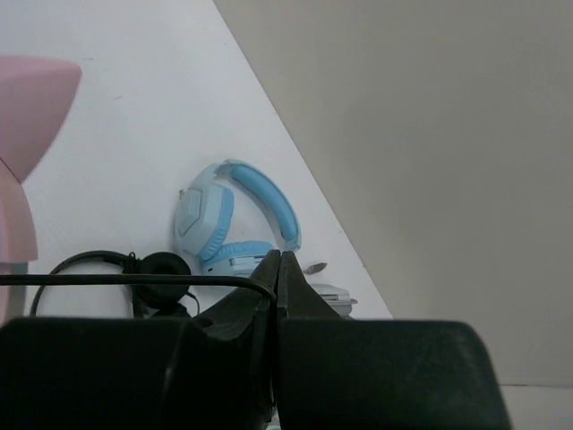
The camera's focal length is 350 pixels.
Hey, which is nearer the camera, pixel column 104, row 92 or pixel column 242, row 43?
Pixel column 104, row 92

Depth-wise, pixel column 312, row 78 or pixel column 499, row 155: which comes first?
Pixel column 499, row 155

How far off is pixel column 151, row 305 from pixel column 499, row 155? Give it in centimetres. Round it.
Approximately 55 cm

